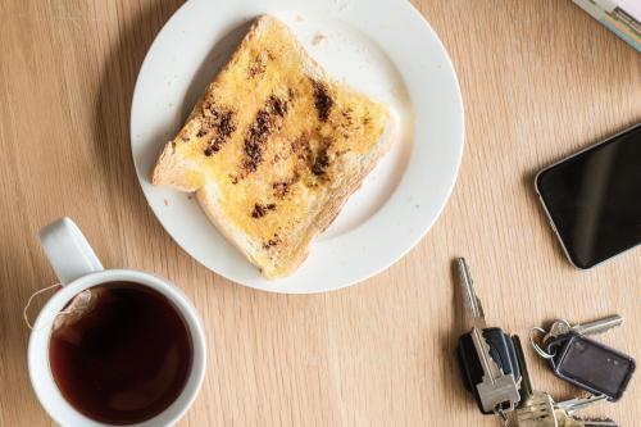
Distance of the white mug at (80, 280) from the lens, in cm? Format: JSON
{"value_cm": 65.7}
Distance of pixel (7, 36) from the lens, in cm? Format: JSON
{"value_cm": 73.7}
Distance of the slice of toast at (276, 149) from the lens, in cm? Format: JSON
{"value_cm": 72.6}
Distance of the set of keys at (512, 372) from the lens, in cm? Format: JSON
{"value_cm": 76.1}
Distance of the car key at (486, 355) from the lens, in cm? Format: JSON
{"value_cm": 75.2}
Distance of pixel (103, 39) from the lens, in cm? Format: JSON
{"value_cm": 73.9}
